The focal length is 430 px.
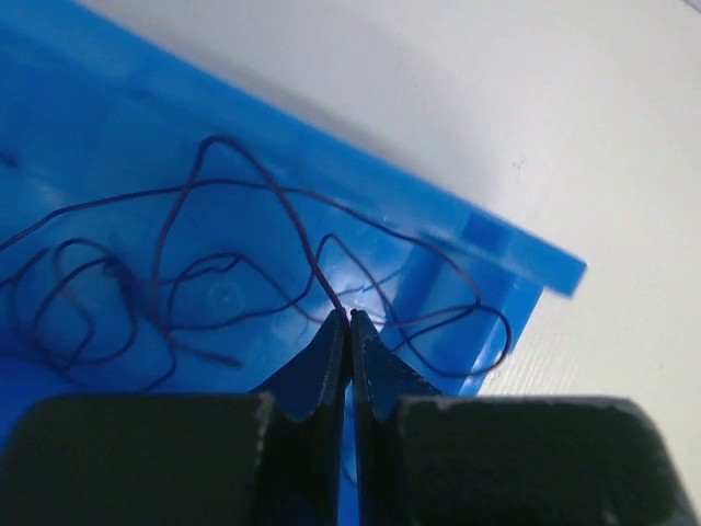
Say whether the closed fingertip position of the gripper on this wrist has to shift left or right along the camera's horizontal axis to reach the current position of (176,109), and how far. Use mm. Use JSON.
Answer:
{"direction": "left", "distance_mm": 35}

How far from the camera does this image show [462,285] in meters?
0.196

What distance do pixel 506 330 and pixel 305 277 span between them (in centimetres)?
9.6

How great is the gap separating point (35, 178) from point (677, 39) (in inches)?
12.73

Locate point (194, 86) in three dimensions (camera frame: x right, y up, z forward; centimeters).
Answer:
(-3.2, 3.8, 8.9)

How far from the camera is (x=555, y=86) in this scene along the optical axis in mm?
219

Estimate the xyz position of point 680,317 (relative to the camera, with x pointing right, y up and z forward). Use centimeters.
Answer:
(20.6, -2.9, 26.3)

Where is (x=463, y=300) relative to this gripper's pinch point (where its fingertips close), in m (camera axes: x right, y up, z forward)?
(0.054, 0.003, 0.046)

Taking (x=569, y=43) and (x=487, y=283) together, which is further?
(x=569, y=43)

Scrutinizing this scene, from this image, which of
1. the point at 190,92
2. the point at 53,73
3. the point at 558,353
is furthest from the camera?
the point at 558,353

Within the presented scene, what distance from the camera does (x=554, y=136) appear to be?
22.4 cm

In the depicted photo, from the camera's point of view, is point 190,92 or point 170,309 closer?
point 190,92

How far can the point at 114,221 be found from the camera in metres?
0.191

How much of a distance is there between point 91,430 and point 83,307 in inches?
7.53

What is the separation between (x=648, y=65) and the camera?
227 mm

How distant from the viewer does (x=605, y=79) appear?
0.734 feet

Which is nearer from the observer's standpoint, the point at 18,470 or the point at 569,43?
the point at 18,470

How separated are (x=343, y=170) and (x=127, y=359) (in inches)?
6.34

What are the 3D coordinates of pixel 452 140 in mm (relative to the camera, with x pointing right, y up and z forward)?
(52, 64, 214)

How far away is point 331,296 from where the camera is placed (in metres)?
0.213

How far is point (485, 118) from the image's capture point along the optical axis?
0.215 meters

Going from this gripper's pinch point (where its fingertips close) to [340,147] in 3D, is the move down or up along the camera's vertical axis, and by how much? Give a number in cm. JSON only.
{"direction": "up", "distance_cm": 4.4}

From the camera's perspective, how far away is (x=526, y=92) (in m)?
0.217

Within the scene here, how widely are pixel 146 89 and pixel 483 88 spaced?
17.4 cm

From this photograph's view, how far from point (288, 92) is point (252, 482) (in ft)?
0.626

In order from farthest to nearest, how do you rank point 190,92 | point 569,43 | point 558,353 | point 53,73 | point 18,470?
point 558,353 → point 569,43 → point 53,73 → point 190,92 → point 18,470

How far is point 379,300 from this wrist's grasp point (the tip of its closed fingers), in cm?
7.3
